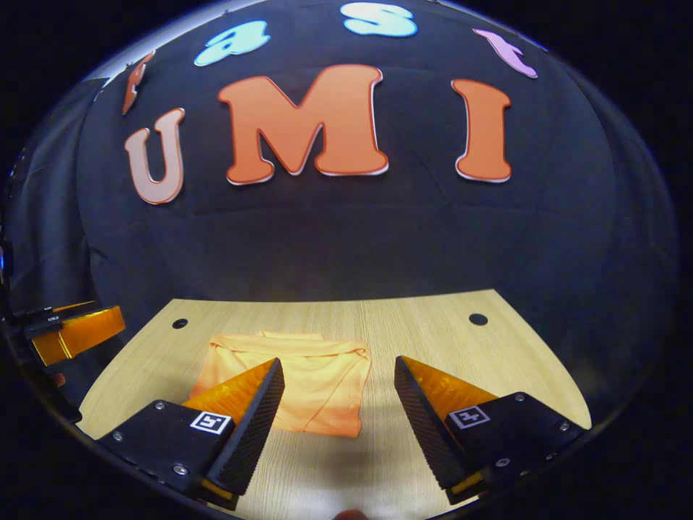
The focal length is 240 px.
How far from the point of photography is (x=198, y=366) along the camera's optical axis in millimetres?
374

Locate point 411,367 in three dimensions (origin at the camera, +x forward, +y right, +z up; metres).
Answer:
(0.125, 0.041, -0.074)

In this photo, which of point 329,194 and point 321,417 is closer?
point 321,417

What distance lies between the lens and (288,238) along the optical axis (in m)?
0.536

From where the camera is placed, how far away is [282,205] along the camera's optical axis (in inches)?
19.27

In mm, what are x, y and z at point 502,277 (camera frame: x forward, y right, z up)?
(606, 490, -58)

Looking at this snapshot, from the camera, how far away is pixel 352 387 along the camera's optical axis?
1.127 ft

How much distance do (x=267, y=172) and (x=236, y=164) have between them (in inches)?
3.11

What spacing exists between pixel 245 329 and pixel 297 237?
0.295 meters

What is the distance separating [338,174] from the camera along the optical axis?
450 millimetres

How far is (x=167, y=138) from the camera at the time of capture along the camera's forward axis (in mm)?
372

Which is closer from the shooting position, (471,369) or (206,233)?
(471,369)

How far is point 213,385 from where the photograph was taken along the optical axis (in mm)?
329

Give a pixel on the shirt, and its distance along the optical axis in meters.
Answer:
(330, 378), 0.356 meters

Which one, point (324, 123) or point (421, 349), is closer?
point (324, 123)

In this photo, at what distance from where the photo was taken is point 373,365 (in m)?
0.405

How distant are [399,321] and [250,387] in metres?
0.491

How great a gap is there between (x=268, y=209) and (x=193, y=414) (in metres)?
0.495
